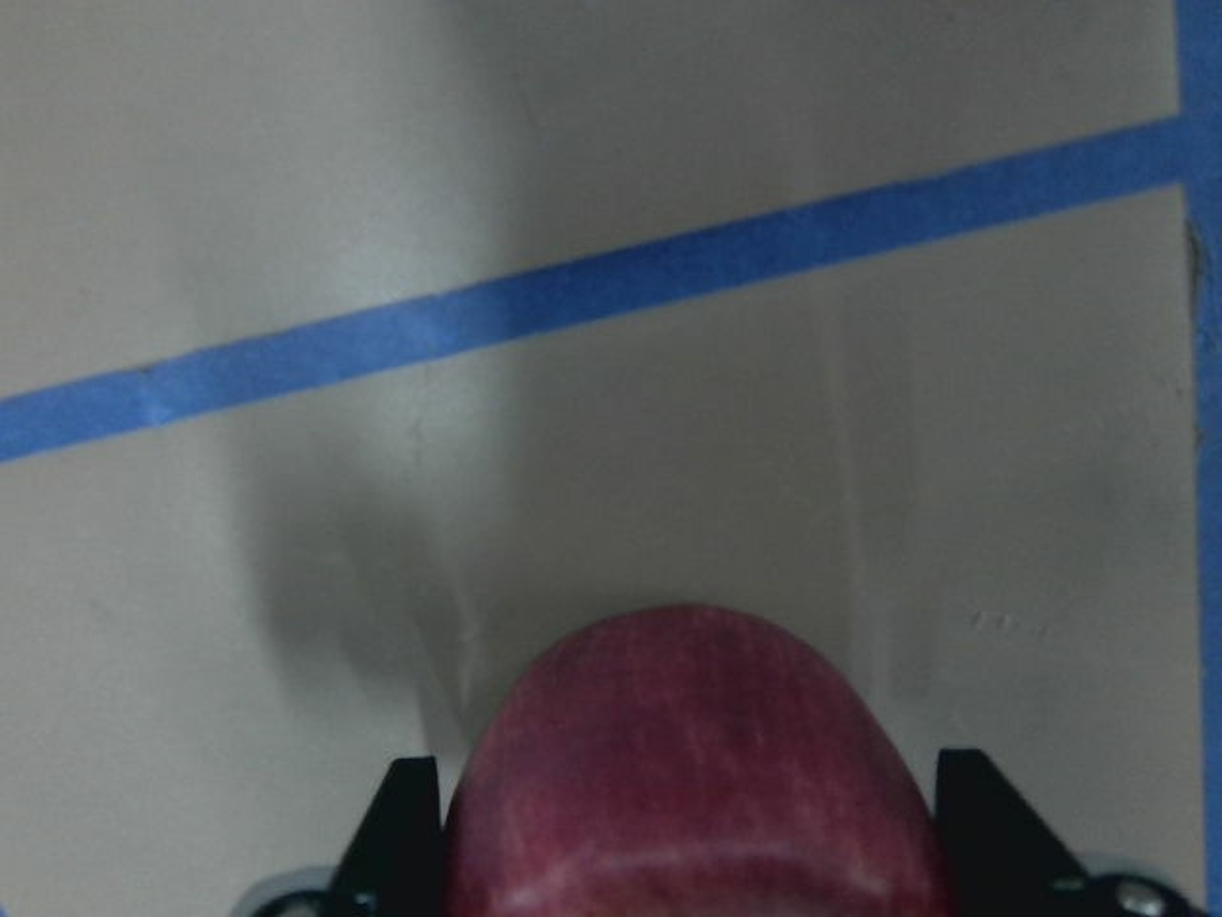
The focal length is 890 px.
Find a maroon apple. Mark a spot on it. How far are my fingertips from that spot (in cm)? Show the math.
Where the fingertips would meet: at (684, 779), depth ≈ 16.0 cm
Maroon apple: at (680, 765), depth ≈ 12.0 cm
Ahead = object depth - fingertip depth = 12.0 - 16.0 = -4.0 cm
Right of the fingertips ≈ -0.4 cm
Down from the fingertips ≈ -1.6 cm
Distance = √(ahead² + right² + down²) = √((-4.0)² + (-0.4)² + (-1.6)²) = 4.3 cm
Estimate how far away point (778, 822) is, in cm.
11.6
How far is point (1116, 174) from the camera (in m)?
0.134
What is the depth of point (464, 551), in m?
0.149
